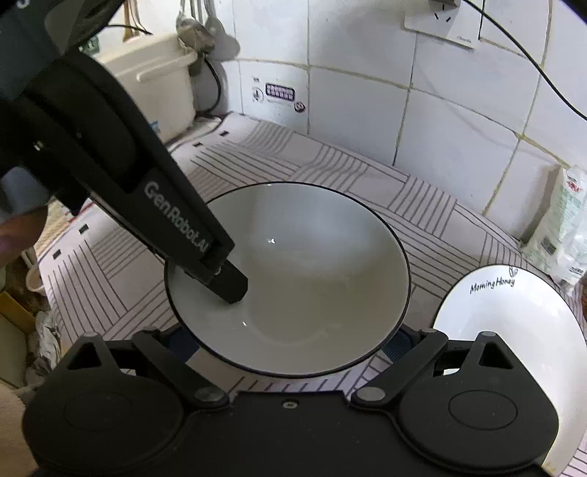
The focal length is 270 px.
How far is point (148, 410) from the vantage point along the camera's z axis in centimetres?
4.6

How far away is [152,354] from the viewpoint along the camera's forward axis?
0.070 m

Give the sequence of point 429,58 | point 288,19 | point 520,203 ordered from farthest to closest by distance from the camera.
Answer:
point 288,19 > point 520,203 > point 429,58

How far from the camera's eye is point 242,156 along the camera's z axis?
15.25 inches

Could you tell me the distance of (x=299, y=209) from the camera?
0.522 ft

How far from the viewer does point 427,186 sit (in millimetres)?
331

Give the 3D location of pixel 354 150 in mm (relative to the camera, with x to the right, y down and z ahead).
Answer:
(103, -158, 390)

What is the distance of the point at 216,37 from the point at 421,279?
0.517 m

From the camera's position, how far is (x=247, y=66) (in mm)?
395

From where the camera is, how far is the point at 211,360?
205 mm

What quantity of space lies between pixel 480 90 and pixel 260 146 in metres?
0.325

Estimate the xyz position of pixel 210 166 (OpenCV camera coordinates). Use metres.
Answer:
(-0.114, -0.128, 0.378)

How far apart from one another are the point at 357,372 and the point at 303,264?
0.350 ft

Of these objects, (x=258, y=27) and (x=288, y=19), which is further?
(x=258, y=27)

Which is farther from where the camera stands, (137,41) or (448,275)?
(137,41)

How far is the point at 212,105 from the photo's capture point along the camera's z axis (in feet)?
1.633

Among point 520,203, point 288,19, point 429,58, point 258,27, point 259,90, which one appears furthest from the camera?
point 259,90

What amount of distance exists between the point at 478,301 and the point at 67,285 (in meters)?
0.441

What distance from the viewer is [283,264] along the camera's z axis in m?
0.159

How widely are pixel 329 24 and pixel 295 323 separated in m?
0.368

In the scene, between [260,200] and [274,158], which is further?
[274,158]

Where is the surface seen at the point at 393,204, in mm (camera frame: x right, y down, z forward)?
(129, -59, 313)

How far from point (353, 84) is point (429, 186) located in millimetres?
175
